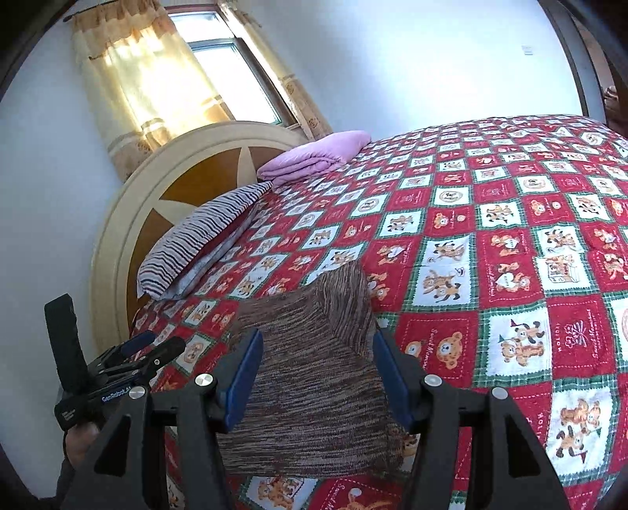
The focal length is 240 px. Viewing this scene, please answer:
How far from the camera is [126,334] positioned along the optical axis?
2.521 ft

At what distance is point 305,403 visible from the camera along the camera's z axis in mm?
206

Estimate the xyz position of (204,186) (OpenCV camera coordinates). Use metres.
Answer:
(-0.568, -0.416, 1.073)

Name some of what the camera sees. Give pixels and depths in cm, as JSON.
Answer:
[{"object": "brown stripy cloth", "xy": [314, 373], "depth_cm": 22.7}, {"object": "bed", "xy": [510, 243], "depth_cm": 25.9}]

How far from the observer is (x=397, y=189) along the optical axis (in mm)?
540

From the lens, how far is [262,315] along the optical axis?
0.319 meters

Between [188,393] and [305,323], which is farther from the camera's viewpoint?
[305,323]

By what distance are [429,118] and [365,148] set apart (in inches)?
36.01

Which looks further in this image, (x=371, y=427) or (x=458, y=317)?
(x=458, y=317)

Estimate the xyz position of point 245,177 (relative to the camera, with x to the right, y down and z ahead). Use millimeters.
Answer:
(-409, -524, 1256)

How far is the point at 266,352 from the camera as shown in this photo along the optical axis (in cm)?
27.1

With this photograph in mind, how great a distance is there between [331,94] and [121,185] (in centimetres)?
180.7

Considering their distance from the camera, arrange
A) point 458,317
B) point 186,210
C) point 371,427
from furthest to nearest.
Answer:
point 186,210
point 458,317
point 371,427

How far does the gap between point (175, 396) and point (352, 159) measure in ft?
3.833

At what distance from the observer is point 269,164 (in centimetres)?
119.6

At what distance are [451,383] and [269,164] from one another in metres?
1.271

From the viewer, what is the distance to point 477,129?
2.367 feet

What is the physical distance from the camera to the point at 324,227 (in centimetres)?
57.7
